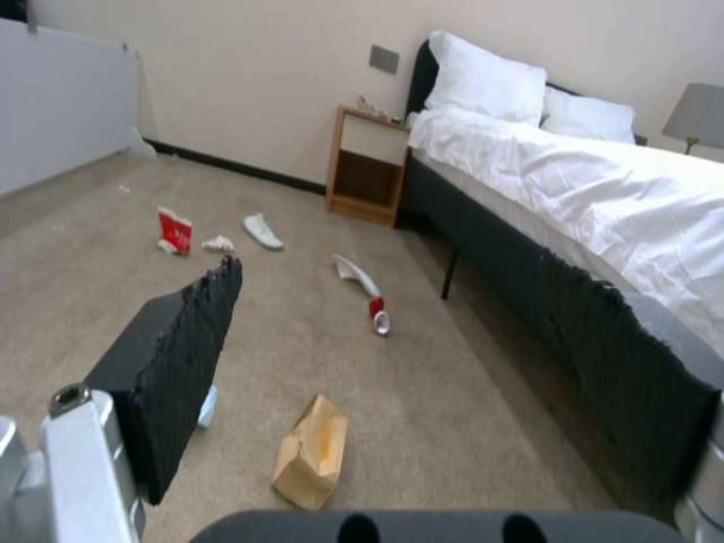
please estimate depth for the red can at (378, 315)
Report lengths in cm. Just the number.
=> 112
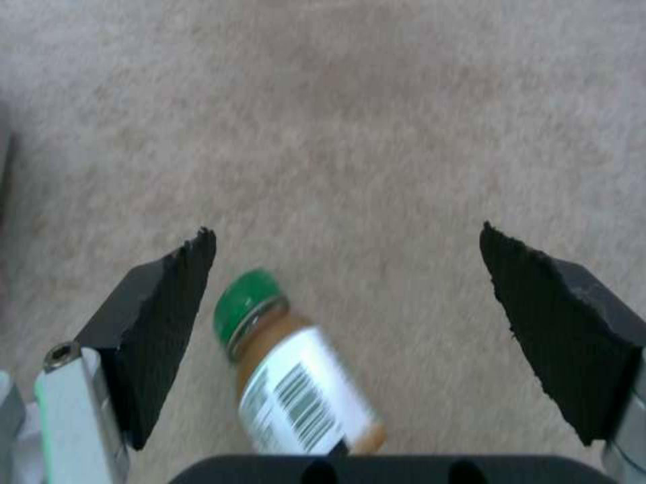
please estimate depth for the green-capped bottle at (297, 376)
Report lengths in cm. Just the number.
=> 15
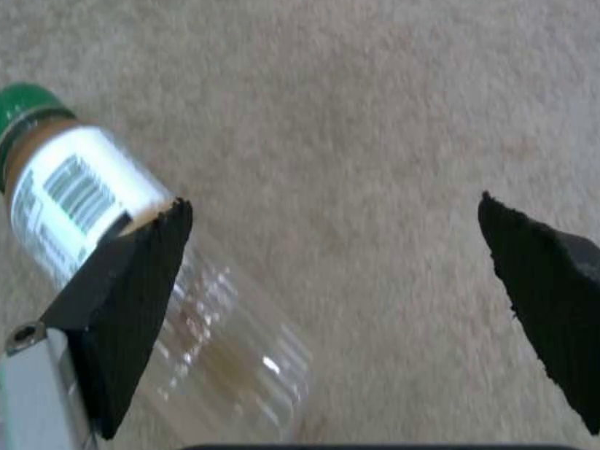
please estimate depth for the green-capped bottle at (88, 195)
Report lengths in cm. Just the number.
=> 14
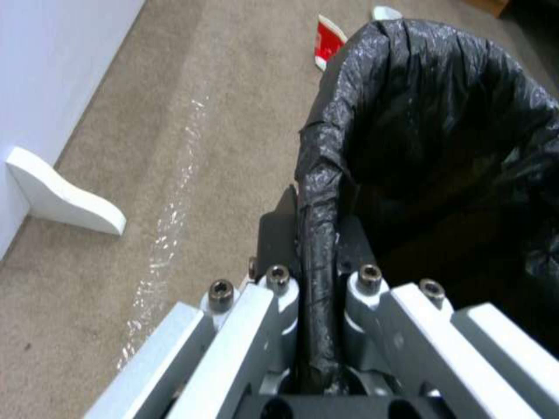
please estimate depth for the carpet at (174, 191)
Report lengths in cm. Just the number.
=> 55
